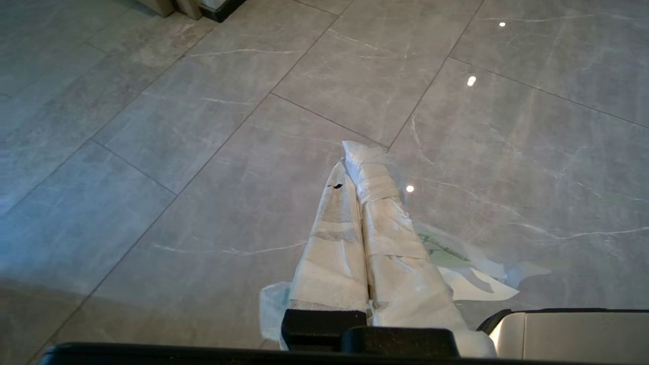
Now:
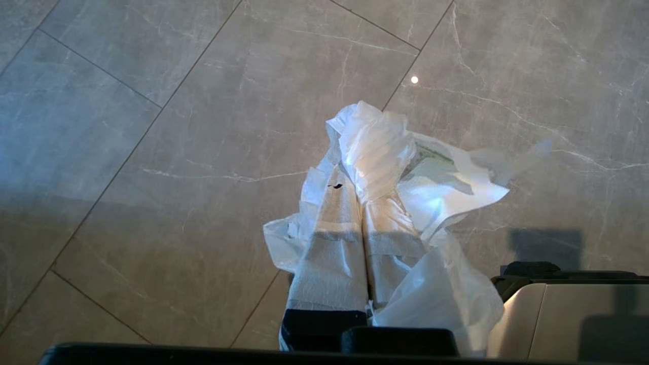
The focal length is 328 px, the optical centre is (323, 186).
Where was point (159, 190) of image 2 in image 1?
[164, 263]
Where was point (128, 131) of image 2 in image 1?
[145, 213]
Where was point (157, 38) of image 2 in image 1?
[180, 143]
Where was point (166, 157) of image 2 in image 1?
[175, 235]
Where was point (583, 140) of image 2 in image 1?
[532, 214]
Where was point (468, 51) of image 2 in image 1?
[426, 148]
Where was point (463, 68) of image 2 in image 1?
[424, 160]
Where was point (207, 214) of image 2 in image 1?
[204, 284]
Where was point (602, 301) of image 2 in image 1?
[540, 331]
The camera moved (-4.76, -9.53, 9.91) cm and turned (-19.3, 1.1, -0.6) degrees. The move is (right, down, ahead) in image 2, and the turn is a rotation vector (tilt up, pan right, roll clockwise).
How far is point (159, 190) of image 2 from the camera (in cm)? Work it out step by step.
In image 1: (164, 263)
Lens distortion: small
Corrected for the turn = (164, 263) rotated by (19.3, -1.1, 0.6) degrees = (159, 150)
Parallax in y = 150 − 190 = -40 px
Pixels from centre = 150 − 186 = -36 px
Depth = (focal length × move down − pixels from centre × move ahead) / parallax = (328 × (-9.53) − (-36) × 9.91) / (-40) = (-3125.84 − (-356.76)) / (-40) = -2769.08 / (-40) = 69.2 cm
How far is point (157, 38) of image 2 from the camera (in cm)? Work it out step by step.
In image 1: (180, 143)
Lens distortion: small
Corrected for the turn = (180, 143) rotated by (19.3, -1.1, 0.6) degrees = (157, 18)
Parallax in y = 18 − 38 = -20 px
Pixels from centre = 18 − 186 = -168 px
Depth = (focal length × move down − pixels from centre × move ahead) / parallax = (328 × (-9.53) − (-168) × 9.91) / (-20) = (-3125.84 − (-1664.88)) / (-20) = -1460.96 / (-20) = 73.0 cm
